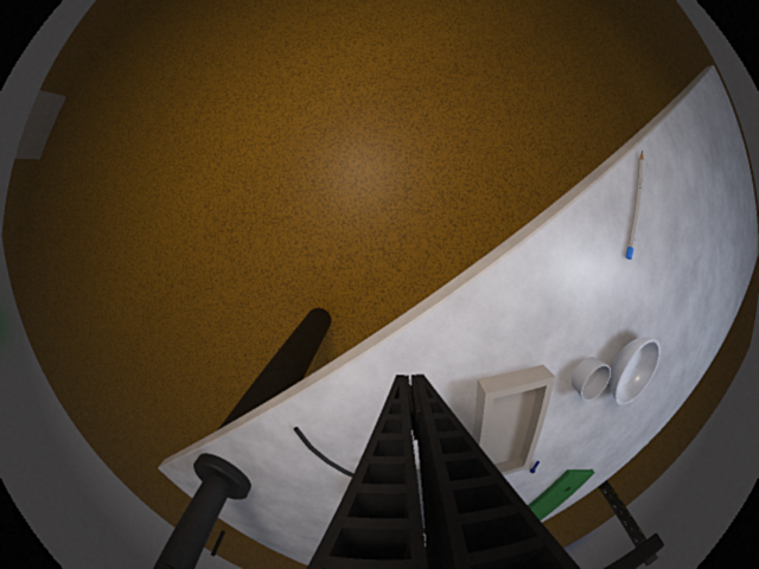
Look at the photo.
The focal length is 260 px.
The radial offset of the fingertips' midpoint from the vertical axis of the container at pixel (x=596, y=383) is 22.1 centimetres.
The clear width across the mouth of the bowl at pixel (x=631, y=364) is 8.0 centimetres.
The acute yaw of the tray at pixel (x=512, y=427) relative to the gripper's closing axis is 84°.
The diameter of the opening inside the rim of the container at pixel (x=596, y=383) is 4.1 centimetres.
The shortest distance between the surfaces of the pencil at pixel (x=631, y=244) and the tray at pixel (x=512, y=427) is 14.2 centimetres.
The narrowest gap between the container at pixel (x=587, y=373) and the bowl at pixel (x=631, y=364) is 1.1 centimetres.
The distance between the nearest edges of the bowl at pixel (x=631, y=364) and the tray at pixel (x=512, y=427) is 9.6 centimetres.
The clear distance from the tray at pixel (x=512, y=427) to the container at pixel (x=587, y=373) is 4.2 centimetres.
